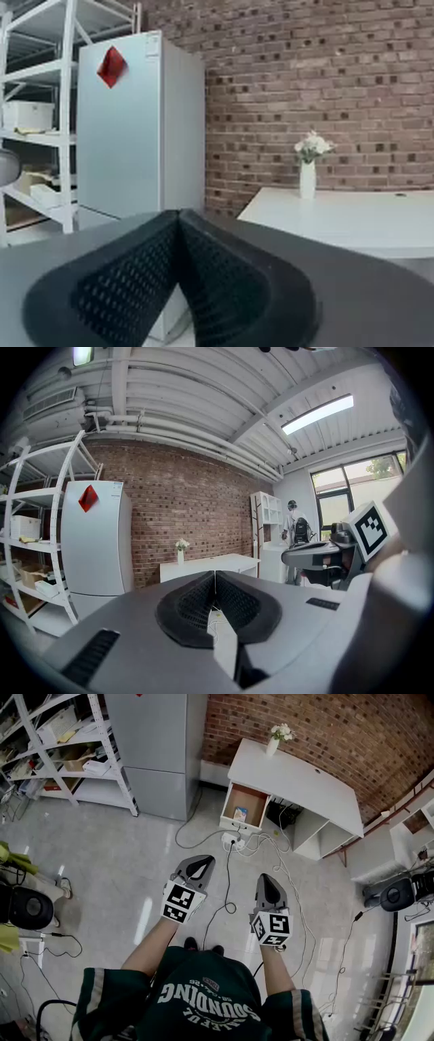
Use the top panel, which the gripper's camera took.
1. Find the depth of pixel (309, 102).
4.2 feet
2. Find the depth of pixel (289, 71).
4.1 feet
3. Find the depth of pixel (136, 76).
3.0 feet
4. Find the depth of pixel (36, 78).
4.1 feet
5. Find the depth of pixel (97, 79).
3.3 feet
6. Find the depth of pixel (175, 27).
4.7 feet
7. Depth estimate for pixel (310, 162), please.
3.8 feet
